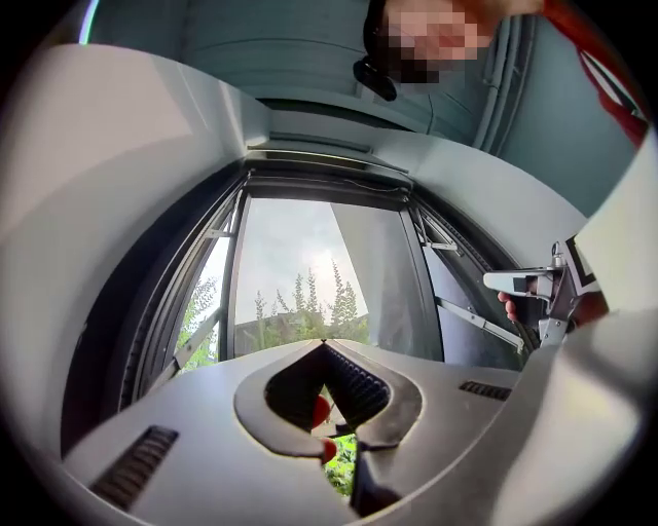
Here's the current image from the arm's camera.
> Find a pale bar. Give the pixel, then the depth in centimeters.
column 320, row 157, 56cm
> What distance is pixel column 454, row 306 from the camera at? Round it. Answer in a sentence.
It's roughly 41cm from the lens.
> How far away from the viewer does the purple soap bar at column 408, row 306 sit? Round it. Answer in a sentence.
I can't tell, because I don't see any purple soap bar.
